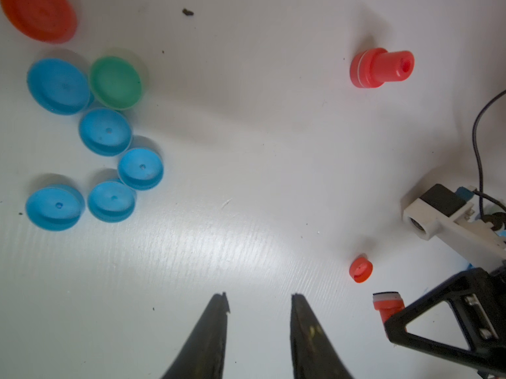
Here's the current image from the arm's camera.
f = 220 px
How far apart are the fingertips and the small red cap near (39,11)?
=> 16.8 centimeters.
